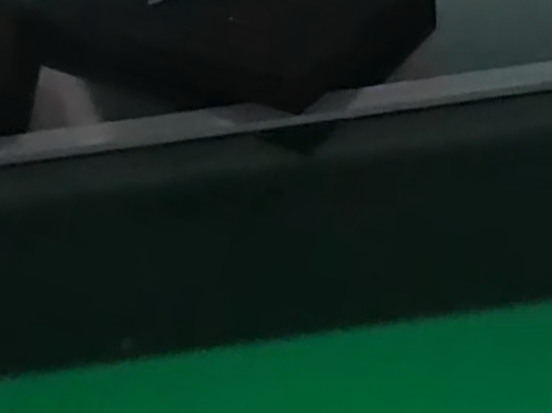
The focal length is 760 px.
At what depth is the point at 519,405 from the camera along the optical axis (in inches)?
26.80

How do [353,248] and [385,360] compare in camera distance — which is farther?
[353,248]

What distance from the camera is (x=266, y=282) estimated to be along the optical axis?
91.5 cm

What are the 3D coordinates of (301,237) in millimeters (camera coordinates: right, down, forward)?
(33, 38, 927)

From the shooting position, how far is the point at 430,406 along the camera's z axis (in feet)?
2.24

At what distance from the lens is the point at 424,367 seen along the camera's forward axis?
0.68m

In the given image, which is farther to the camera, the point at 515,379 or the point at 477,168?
the point at 477,168

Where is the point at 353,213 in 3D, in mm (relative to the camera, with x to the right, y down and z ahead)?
(99, 10, 947)

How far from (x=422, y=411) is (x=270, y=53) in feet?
1.60

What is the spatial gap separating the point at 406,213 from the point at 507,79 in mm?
212

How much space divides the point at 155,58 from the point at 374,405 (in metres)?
0.54

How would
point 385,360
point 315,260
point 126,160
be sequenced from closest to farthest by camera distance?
point 385,360 → point 126,160 → point 315,260

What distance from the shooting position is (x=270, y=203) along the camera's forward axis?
913 millimetres

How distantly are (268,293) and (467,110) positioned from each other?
13.27 inches

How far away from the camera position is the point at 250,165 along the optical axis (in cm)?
89.9

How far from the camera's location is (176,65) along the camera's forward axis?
3.237 ft

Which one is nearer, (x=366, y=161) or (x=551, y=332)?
(x=551, y=332)

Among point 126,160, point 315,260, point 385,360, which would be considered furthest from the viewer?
point 315,260

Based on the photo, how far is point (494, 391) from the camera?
0.68 m

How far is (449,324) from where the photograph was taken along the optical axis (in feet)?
2.24

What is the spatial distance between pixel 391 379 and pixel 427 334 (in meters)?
0.05

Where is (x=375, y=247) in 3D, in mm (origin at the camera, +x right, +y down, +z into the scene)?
(128, 53, 954)

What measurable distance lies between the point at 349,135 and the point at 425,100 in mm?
116
